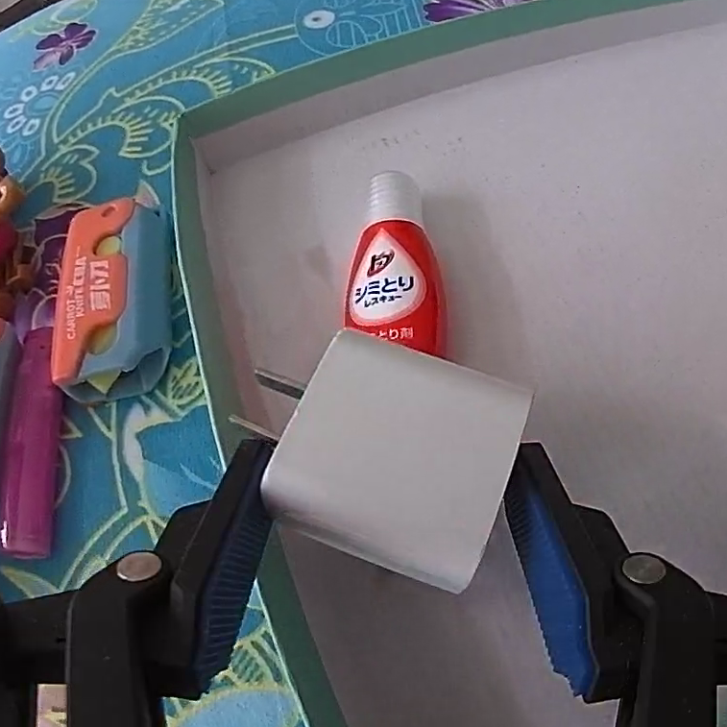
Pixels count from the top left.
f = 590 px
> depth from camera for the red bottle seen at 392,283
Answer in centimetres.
15.4 cm.
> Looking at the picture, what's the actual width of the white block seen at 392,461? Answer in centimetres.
4.2 cm.
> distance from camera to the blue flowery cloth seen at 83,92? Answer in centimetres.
25.7 cm.
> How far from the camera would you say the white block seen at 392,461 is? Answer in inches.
4.2 in.
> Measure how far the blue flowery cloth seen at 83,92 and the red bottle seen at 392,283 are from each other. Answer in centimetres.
21.1 cm.
